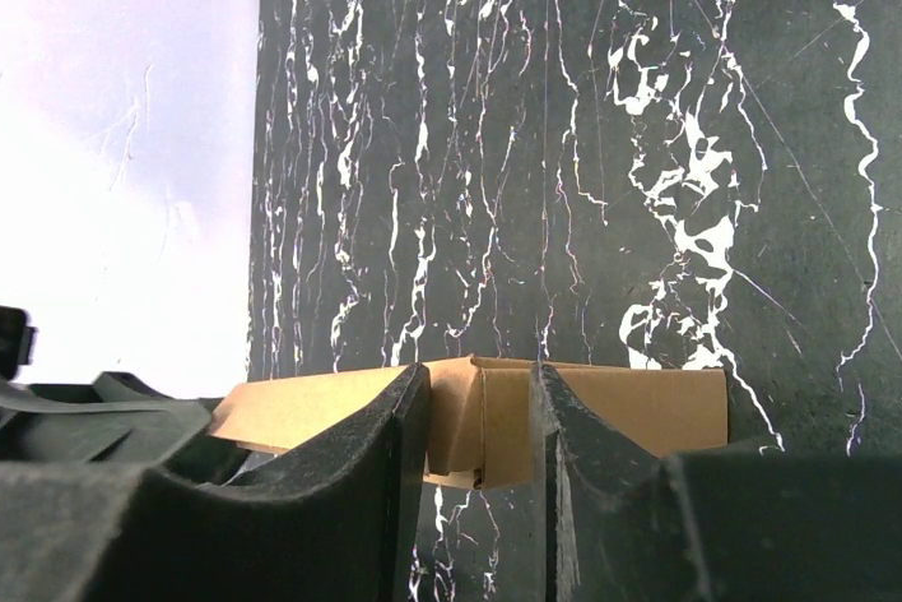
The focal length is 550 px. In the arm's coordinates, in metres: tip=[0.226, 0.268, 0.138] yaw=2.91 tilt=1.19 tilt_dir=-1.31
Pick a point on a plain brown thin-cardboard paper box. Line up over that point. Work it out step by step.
Plain brown thin-cardboard paper box: pixel (663, 404)
Where the gripper would land: (479, 377)
Error right in the picture ≈ 0.003 m
Error up in the picture ≈ -0.012 m
Picture right, in the arm's axes = (cos(yaw), sin(yaw)) = (cos(2.91), sin(2.91)) = (-0.973, 0.230)
Picture up, in the arm's axes = (-sin(yaw), cos(yaw)) = (-0.230, -0.973)
Move = error right × picture right + error up × picture up = 0.003 × (-0.973, 0.230) + (-0.012) × (-0.230, -0.973) = (0.000, 0.012) m
Goal = tip + move = (0.226, 0.268) + (0.000, 0.012) = (0.226, 0.280) m
Distance to move = √(0.000² + 0.012²) = 0.012 m
Lined up already (within 0.02 m)? 0.012 < 0.02, so yes
